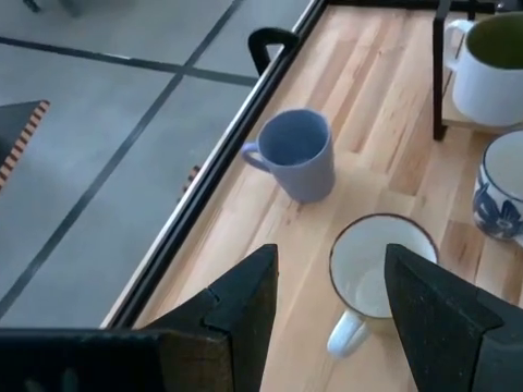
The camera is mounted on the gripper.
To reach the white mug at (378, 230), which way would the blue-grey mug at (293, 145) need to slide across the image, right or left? Right
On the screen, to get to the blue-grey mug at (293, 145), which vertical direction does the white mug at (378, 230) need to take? Up
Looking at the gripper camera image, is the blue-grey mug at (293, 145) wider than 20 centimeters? No
